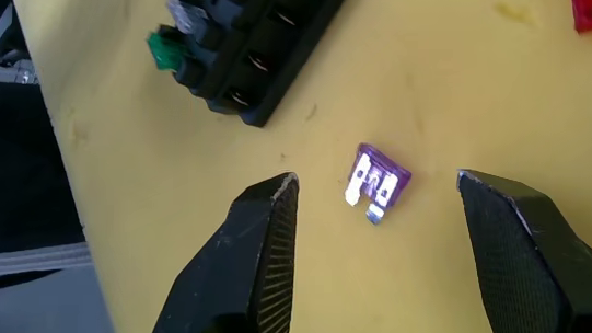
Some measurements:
### Planning a pinch grasp on the green fuse at [167, 52]: how wide is it?
0.5in

### I need the actual distance from the green fuse at [167, 52] to the purple fuse at [376, 175], not the on-screen one.
3.3in

### How far off is the purple fuse at [376, 175] from whoever took this picture?
4.7in

### depth of the green fuse at [167, 52]
5.7in

